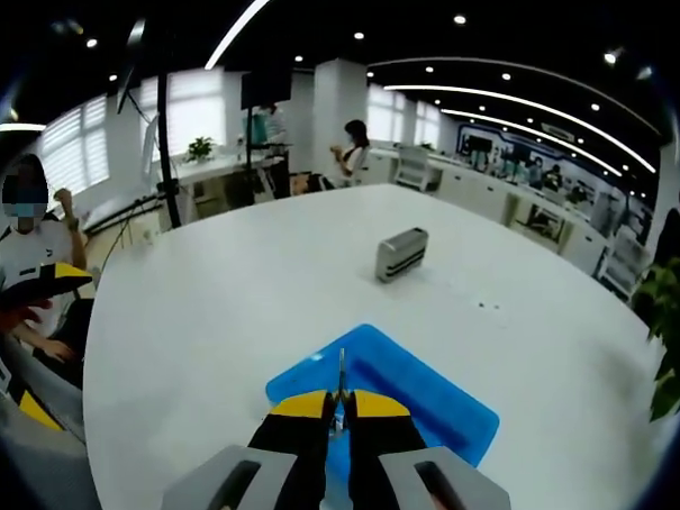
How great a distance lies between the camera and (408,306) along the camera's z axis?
1.100ft

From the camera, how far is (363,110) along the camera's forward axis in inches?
151.79

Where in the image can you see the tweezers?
[341,382]

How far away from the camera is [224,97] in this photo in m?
3.21

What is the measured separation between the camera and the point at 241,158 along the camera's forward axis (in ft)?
7.03

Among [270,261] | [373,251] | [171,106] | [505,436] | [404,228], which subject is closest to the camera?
[505,436]

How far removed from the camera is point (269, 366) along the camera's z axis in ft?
0.76

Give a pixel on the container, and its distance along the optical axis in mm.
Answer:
(425,399), 184 mm

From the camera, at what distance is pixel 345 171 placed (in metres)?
2.12

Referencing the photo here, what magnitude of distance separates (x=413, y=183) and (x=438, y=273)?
262.4 centimetres

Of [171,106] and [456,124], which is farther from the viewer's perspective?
[456,124]

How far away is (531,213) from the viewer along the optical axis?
3380 millimetres

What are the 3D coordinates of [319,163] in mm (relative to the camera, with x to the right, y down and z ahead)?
(-372, -1722, 4225)

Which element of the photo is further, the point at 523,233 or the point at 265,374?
the point at 523,233

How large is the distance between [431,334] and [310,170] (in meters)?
4.97

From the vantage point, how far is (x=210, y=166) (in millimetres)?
1906

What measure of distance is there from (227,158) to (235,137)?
1800 mm

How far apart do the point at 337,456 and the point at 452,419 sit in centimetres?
10.9

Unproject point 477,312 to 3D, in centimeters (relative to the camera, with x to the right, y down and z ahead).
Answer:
(21.9, 8.7, 32.6)
